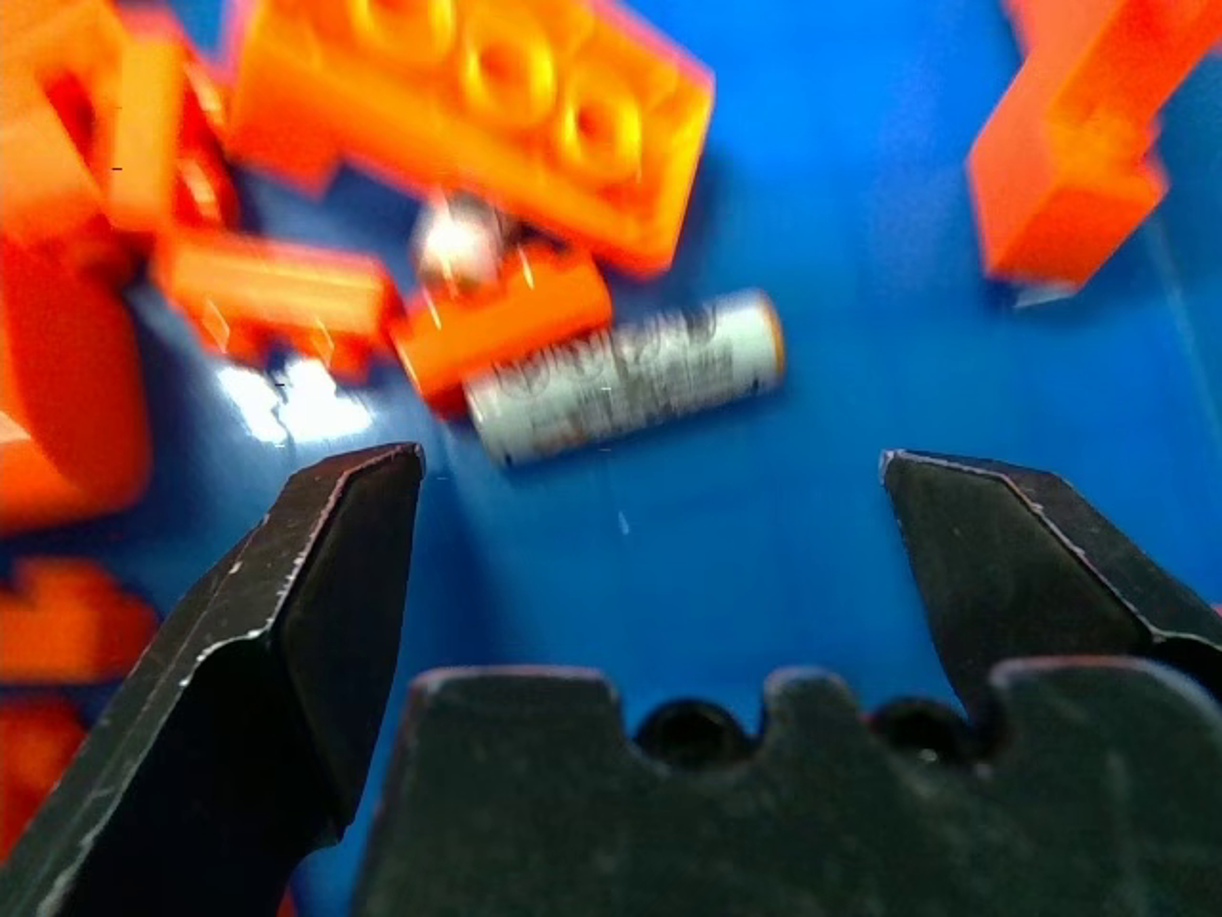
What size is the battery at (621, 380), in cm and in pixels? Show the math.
Actual span ≈ 4.5 cm
Edges: (476, 425), (779, 332)
Span in the image = √((779 - 476)² + (425 - 332)²) = 317 px
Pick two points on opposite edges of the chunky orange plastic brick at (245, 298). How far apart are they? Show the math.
Actual span ≈ 3.1 cm
Edges: (159, 283), (386, 324)
Span in the image = √((386 - 159)² + (324 - 283)²) = 231 px
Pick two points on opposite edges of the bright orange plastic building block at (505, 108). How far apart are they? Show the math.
Actual span ≈ 6.0 cm
Edges: (243, 42), (698, 158)
Span in the image = √((698 - 243)² + (158 - 42)²) = 470 px
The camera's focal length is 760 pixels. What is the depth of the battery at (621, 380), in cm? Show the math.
Distance = focal length · actual span / span in the image = 760 · 4.5 / 317 = 10.8 cm
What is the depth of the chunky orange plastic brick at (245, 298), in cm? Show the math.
Distance = focal length · actual span / span in the image = 760 · 3.1 / 231 = 10.2 cm
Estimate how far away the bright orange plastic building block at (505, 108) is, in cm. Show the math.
Distance = focal length · actual span / span in the image = 760 · 6.0 / 470 = 9.7 cm
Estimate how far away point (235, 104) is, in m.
0.095
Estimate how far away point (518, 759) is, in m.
0.051
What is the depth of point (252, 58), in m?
0.086
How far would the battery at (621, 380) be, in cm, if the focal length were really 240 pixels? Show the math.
Distance = focal length · actual span / span in the image = 240 · 4.5 / 317 = 3.4 cm
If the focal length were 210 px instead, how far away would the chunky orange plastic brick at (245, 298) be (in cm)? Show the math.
Distance = focal length · actual span / span in the image = 210 · 3.1 / 231 = 2.8 cm
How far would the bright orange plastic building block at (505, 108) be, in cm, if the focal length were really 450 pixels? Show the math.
Distance = focal length · actual span / span in the image = 450 · 6.0 / 470 = 5.7 cm
